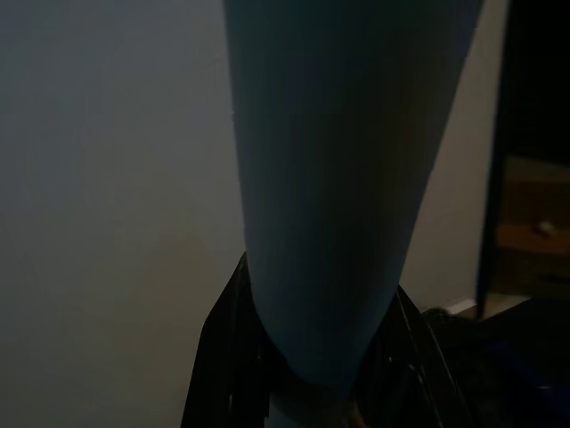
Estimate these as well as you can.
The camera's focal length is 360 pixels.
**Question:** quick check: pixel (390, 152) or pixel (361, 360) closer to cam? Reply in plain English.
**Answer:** Comparing how far pixel (390, 152) and pixel (361, 360) are from the camera, the nearer is pixel (390, 152).

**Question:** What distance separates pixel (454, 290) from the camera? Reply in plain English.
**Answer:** Pixel (454, 290) lies at roughly 81.9 cm from the camera.

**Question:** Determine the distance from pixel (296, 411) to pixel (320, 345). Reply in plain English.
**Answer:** A string stretched from pixel (296, 411) to pixel (320, 345) would measure 2.4 cm.

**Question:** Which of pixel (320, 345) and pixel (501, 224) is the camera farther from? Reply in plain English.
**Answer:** Between pixel (320, 345) and pixel (501, 224), the greater distance from the camera belongs to pixel (501, 224).

